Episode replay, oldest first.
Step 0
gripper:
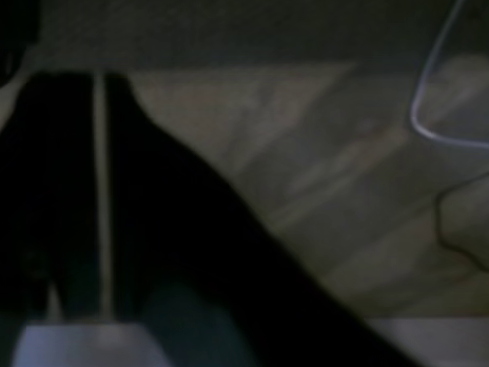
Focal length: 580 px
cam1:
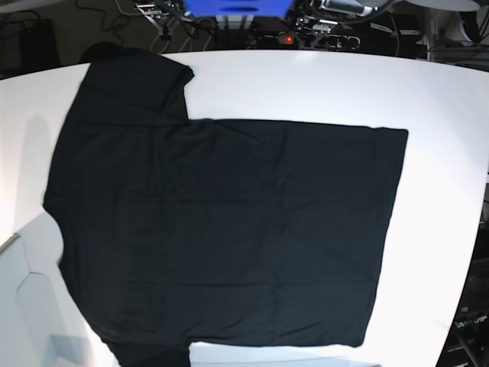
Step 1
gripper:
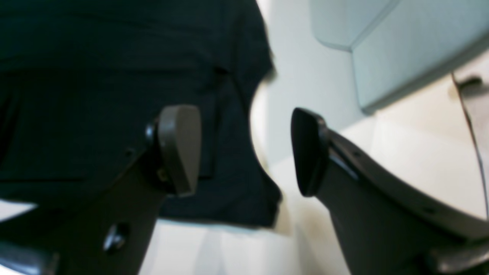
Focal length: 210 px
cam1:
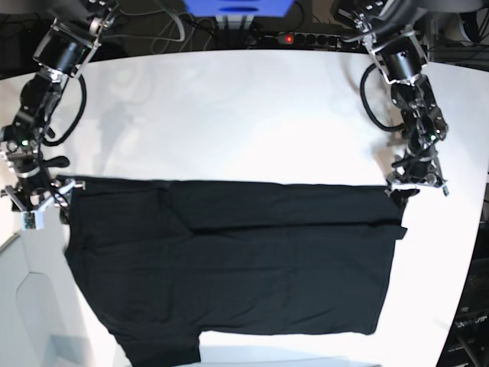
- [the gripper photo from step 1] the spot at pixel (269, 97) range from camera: 25 centimeters.
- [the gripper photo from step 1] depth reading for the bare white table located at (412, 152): 27 centimeters.
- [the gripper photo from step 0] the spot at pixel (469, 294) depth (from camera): 135 centimeters.
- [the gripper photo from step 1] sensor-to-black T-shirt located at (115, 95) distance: 21 centimeters.
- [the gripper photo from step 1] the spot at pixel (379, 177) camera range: 7 centimeters.
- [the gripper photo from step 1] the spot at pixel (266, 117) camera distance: 24 centimeters.
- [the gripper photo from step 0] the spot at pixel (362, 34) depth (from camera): 77 centimeters.
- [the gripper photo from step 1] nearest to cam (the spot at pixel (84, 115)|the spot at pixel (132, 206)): The spot at pixel (132, 206).
